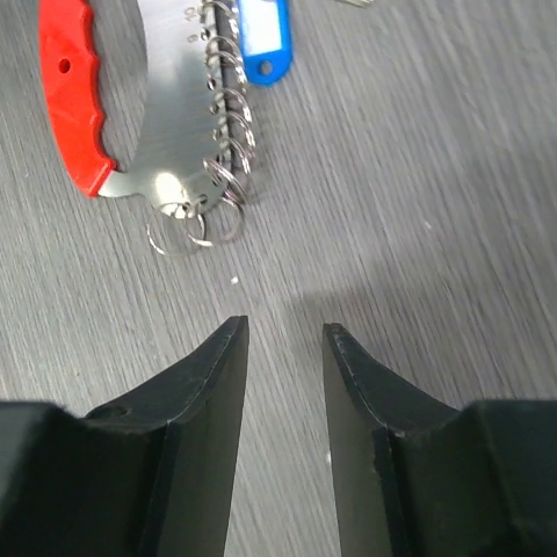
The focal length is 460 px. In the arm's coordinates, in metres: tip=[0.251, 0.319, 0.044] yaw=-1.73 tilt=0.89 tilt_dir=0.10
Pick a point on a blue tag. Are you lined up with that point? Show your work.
Blue tag: pixel (267, 49)
Where the gripper would land, going straight down: (305, 323)
Offset right in the picture ≈ -0.015 m
Offset up in the picture ≈ 0.105 m
Picture right, in the arm's axes = (cos(yaw), sin(yaw)) = (cos(-1.73), sin(-1.73)) = (-0.159, -0.987)
Picture up, in the arm's axes = (-sin(yaw), cos(yaw)) = (0.987, -0.159)
Move = offset right × picture right + offset up × picture up = -0.015 × (-0.159, -0.987) + 0.105 × (0.987, -0.159) = (0.106, -0.002) m
New position = tip + move = (0.251, 0.319) + (0.106, -0.002) = (0.357, 0.317) m
Distance to move = √(0.106² + (-0.002)²) = 0.106 m
Lined up (within 0.02 m)? 0.106 ≥ 0.02, so no
